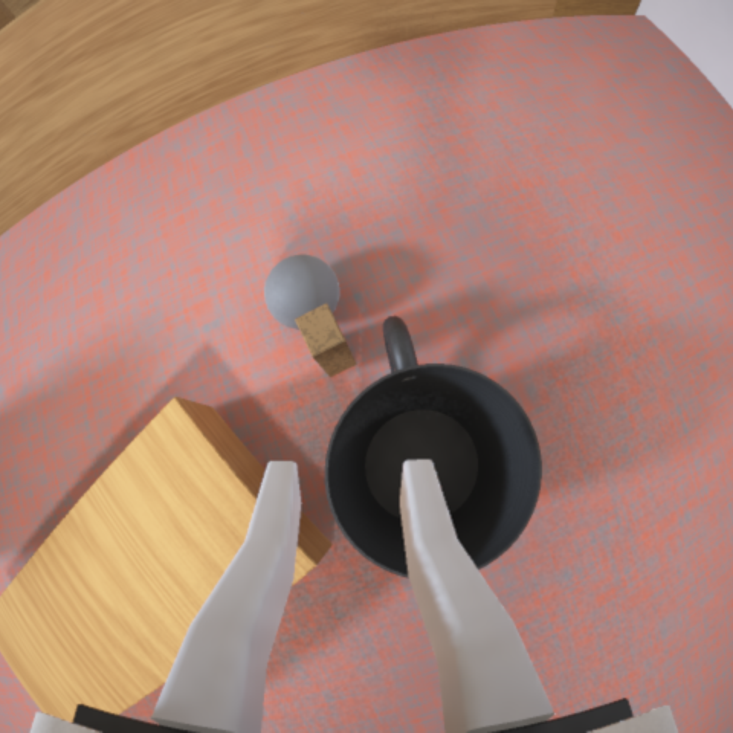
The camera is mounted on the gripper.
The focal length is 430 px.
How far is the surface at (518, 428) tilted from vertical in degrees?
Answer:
3
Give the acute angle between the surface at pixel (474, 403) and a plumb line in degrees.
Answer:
5
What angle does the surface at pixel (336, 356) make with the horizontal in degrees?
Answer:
90
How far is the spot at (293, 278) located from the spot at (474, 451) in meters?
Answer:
0.14
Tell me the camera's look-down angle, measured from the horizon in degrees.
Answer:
78
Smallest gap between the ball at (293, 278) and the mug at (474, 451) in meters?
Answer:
0.04
